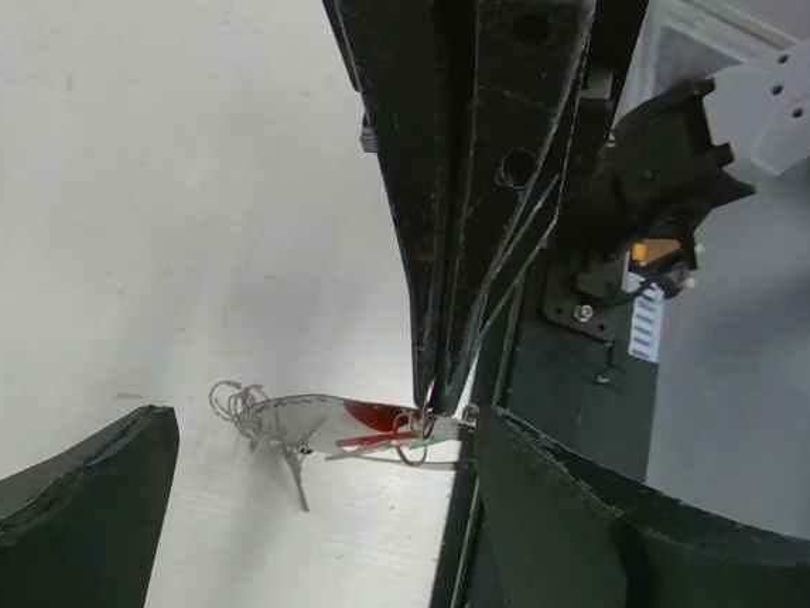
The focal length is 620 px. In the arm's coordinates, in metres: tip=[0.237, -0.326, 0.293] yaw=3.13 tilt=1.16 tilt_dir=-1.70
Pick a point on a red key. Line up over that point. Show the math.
Red key: pixel (372, 416)
Spot straight below the gripper: (225, 479)
Gap right in the image ≈ 0.030 m
Gap up in the image ≈ 0.010 m
Image right, in the arm's axes = (cos(yaw), sin(yaw)) = (cos(3.13), sin(3.13)) = (-1.000, 0.012)
Image up, in the arm's axes = (-sin(yaw), cos(yaw)) = (-0.012, -1.000)
Move = gap right * image right + gap up * image up = 0.030 * (-1.000, 0.012) + 0.010 * (-0.012, -1.000) = (-0.030, -0.010) m
Target = tip + move = (0.237, -0.326) + (-0.030, -0.010) = (0.207, -0.336) m
Length of the move = sqrt((-0.030)^2 + (-0.010)^2) = 0.032 m
Lined up already (within 0.02 m)? 0.032 >= 0.02, so no
